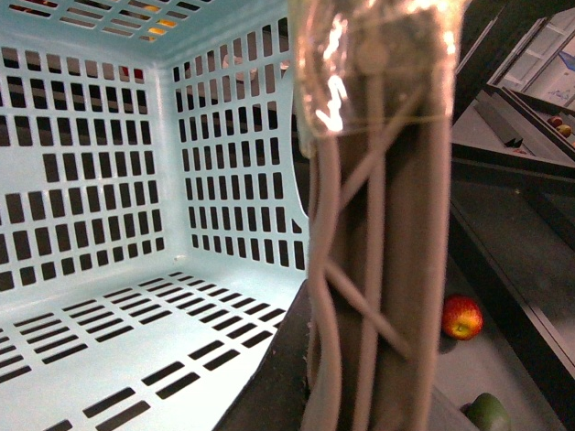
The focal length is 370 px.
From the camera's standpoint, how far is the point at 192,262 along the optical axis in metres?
0.353

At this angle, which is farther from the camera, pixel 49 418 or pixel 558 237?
pixel 558 237

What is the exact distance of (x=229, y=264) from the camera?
1.092 ft

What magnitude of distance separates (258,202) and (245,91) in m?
0.091

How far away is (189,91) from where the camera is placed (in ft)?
1.505

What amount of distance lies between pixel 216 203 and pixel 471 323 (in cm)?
59.5

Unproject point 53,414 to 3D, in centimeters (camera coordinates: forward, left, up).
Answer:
(18.4, 12.0, -10.2)

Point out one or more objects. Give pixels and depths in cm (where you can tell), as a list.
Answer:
- green fruit [490, 414]: 56.7 cm
- handles [379, 271]

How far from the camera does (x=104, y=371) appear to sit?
0.215 metres

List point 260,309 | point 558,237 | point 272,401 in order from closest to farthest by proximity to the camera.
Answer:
point 272,401 → point 260,309 → point 558,237

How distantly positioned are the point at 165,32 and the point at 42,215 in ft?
0.588

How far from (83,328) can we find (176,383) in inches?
4.00

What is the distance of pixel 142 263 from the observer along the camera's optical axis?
338mm

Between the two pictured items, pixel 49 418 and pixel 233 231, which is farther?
pixel 233 231

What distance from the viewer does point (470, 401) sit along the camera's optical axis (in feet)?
2.029

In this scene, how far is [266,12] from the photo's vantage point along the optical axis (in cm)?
26.8

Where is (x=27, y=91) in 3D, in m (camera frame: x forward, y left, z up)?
(0.265, 0.190, 0.091)

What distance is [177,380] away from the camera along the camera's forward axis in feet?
0.679
